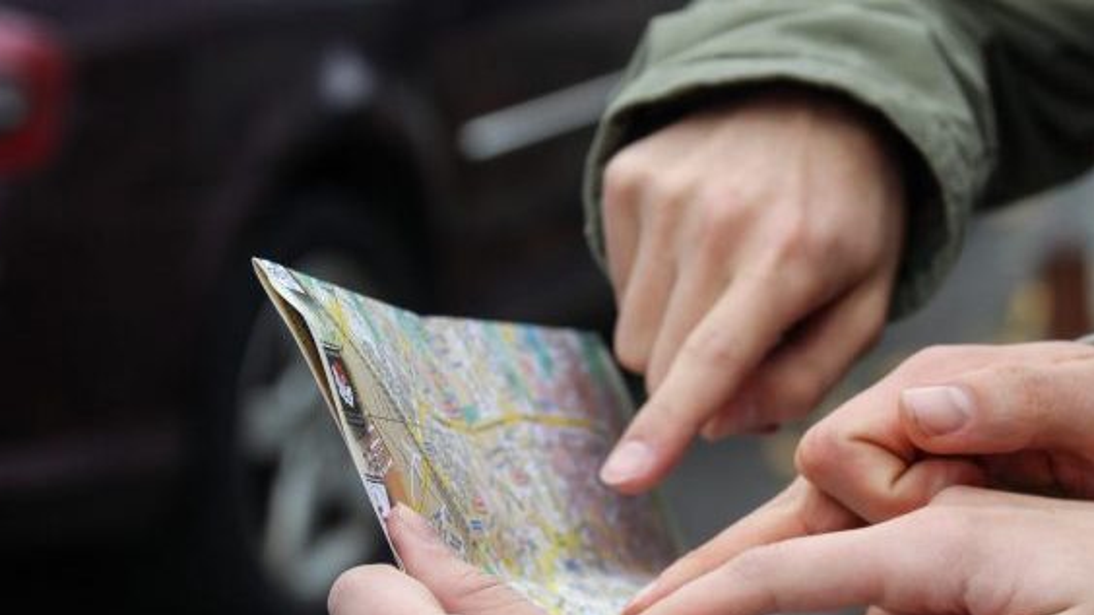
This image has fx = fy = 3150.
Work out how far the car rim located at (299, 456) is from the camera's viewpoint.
roughly 416.8 centimeters
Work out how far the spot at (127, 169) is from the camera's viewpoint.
roughly 365.8 centimeters
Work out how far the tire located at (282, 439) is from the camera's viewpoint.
roughly 411.4 centimeters
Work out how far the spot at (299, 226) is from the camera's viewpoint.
roughly 408.4 centimeters
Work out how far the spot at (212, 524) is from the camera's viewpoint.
roughly 400.8 centimeters
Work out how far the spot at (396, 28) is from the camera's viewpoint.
roughly 425.3 centimeters
